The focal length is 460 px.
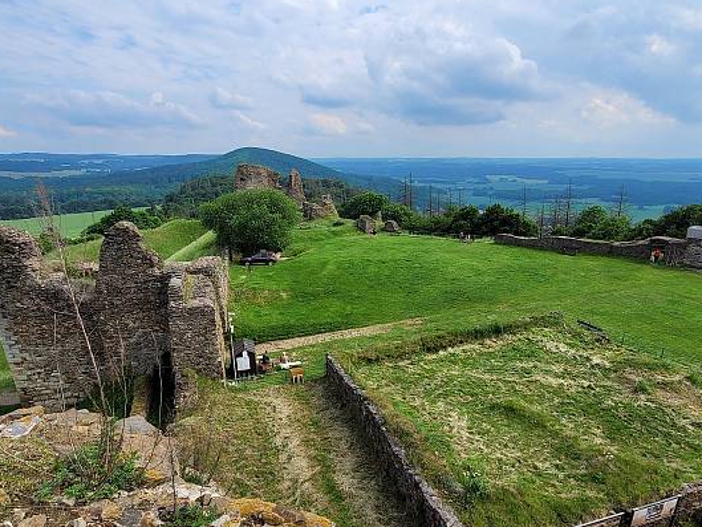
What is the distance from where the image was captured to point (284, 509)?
541 cm

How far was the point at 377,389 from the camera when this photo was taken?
526 inches

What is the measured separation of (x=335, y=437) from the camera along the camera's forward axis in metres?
11.9

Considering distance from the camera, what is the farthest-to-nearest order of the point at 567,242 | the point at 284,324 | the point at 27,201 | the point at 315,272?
the point at 567,242, the point at 315,272, the point at 284,324, the point at 27,201

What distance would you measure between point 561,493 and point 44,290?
14501 mm

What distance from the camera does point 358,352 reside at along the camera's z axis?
15963mm

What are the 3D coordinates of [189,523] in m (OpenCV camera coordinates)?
(-1.71, 2.75, 4.62)

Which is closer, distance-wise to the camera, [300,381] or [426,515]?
[426,515]

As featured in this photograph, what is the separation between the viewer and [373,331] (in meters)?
20.2

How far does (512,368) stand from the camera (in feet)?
49.0

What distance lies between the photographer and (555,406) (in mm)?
12311

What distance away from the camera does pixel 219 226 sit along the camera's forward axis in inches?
1483

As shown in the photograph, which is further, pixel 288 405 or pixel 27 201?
pixel 288 405

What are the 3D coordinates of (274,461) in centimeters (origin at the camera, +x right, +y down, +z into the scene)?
(-187, 483, 1080)

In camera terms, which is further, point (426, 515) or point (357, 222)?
point (357, 222)

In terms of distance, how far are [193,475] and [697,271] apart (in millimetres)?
32641

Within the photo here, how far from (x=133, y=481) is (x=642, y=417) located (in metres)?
12.1

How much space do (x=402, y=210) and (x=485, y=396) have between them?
5901cm

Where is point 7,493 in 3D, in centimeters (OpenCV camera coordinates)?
(-375, 251, 478)

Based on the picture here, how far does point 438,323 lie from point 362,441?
31.5ft

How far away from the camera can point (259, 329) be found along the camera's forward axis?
20.4 m

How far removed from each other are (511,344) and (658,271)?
18.0 meters

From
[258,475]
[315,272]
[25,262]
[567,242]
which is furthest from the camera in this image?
[567,242]
